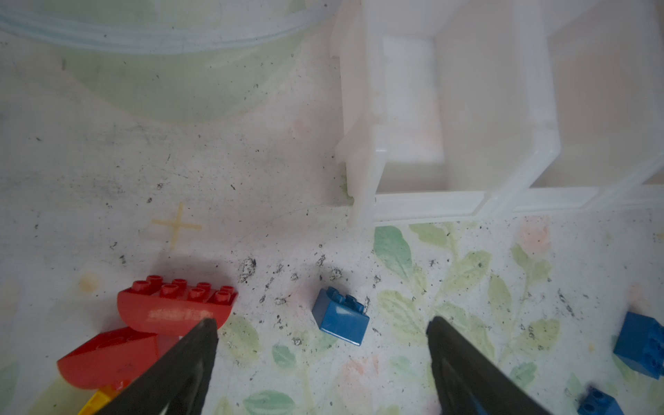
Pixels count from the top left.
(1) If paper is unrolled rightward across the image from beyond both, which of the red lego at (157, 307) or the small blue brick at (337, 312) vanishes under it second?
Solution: The small blue brick
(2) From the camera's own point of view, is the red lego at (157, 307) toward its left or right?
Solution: Left
